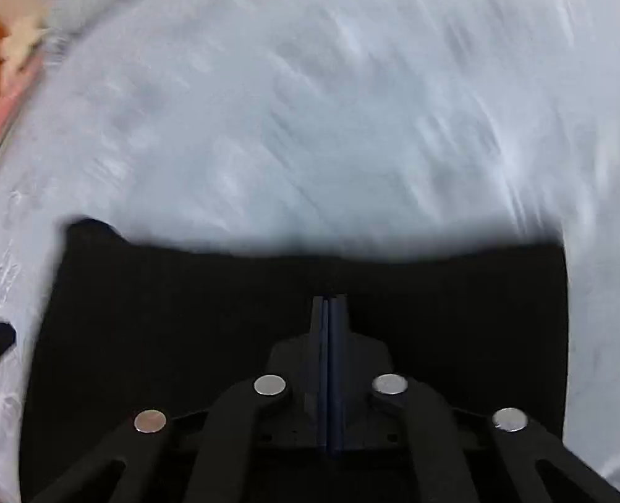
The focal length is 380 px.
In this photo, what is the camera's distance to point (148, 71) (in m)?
0.434

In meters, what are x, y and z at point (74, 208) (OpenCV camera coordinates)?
(-0.268, -0.042, 0.374)

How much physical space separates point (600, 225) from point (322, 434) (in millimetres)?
151

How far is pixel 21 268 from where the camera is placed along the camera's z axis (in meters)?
0.400

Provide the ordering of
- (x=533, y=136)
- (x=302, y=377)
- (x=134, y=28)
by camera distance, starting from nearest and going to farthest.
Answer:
(x=302, y=377)
(x=533, y=136)
(x=134, y=28)

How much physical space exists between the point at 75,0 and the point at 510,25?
119.0 centimetres

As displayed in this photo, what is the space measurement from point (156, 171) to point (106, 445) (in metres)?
0.291

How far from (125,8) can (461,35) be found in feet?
3.008

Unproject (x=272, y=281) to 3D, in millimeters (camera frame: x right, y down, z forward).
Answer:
(-18, 14, 186)

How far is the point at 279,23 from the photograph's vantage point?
0.328m

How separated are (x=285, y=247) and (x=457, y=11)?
8.37 inches

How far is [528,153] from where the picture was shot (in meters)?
0.167

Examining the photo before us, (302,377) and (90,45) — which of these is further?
(90,45)

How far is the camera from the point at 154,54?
17.91 inches

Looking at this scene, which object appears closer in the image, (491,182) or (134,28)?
(491,182)

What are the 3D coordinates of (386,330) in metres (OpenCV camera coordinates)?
(0.030, 0.032, 0.150)

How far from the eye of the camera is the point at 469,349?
13.4cm

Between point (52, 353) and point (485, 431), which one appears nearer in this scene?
point (485, 431)

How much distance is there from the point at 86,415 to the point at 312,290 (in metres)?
0.164

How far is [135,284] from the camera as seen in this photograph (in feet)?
0.736

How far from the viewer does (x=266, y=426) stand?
0.074 metres

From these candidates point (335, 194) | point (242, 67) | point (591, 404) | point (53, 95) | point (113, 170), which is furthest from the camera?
point (53, 95)

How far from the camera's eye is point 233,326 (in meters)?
0.185
